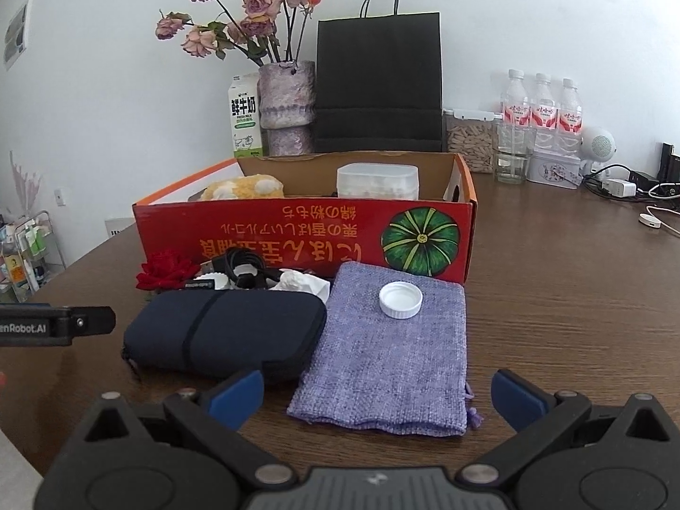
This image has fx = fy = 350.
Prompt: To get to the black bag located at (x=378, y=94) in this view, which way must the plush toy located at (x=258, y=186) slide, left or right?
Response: right

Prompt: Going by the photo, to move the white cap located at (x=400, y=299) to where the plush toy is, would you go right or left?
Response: left

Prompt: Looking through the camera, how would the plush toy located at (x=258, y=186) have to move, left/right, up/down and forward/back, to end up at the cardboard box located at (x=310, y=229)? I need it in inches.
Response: right 3.4 / down 2.8 / back 4.3

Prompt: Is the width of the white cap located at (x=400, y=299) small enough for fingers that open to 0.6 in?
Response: No.

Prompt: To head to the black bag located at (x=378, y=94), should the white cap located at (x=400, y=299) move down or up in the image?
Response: up

